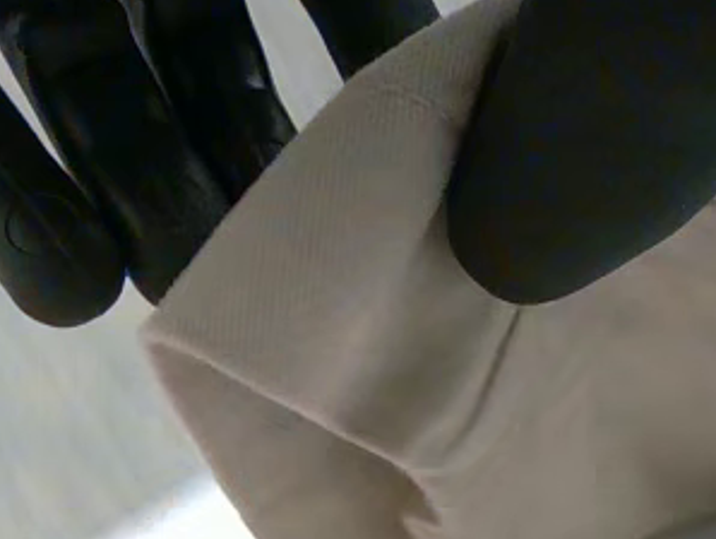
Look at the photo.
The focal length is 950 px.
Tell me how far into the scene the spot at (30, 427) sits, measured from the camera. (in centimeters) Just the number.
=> 59.1
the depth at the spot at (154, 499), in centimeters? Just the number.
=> 61.5
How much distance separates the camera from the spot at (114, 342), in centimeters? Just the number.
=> 60.6
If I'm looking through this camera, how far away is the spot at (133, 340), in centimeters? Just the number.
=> 61.0
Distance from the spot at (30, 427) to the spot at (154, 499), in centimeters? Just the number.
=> 9.5
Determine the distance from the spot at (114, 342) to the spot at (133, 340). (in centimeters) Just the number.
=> 1.3
